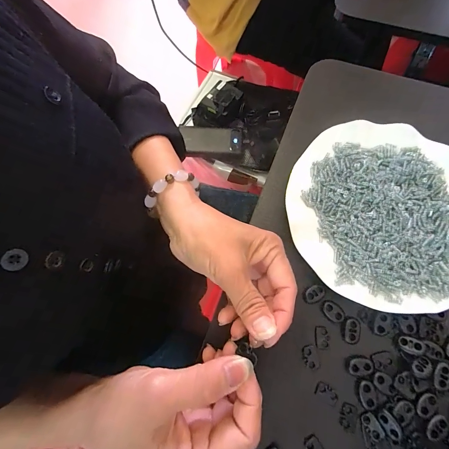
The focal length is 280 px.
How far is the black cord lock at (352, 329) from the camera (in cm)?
25.2
